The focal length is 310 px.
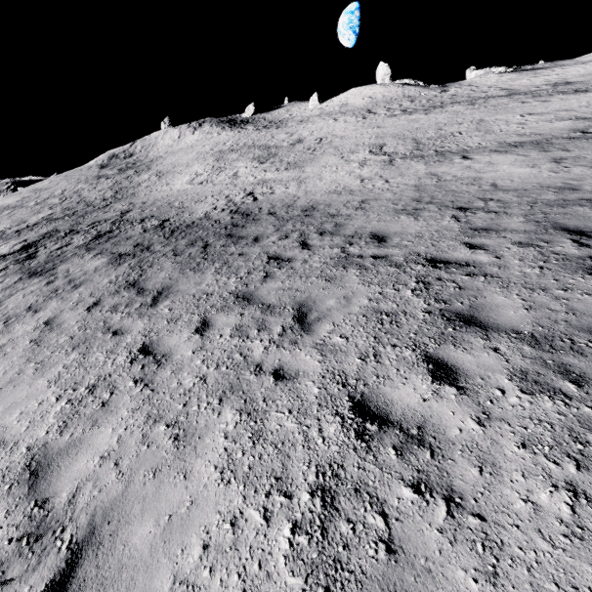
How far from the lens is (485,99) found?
28.9m

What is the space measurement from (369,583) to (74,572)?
247cm

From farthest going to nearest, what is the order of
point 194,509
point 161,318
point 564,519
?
point 161,318 → point 194,509 → point 564,519

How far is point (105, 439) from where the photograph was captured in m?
3.88

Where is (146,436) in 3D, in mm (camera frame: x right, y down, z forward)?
(-1832, 1714, 3775)

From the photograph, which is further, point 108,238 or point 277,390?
point 108,238

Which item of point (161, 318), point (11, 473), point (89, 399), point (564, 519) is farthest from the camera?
point (161, 318)

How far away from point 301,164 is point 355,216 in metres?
16.0

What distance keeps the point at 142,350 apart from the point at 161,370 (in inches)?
37.5

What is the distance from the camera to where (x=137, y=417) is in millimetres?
4087

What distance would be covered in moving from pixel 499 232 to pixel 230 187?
20819 mm

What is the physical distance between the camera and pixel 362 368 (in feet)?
13.1

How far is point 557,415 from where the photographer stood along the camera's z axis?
290 cm

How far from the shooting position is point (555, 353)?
3.57m

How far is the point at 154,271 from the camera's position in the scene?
948 centimetres

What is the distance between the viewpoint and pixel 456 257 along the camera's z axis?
6.34m

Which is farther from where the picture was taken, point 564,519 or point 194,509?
point 194,509

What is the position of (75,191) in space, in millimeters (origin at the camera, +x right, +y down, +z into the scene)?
(-26317, -12406, 37549)

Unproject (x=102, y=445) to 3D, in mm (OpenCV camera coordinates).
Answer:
(-2379, 1842, 3788)

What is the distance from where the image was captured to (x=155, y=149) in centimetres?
5826

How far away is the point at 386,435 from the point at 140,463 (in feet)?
8.86

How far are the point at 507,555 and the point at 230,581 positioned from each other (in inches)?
78.0
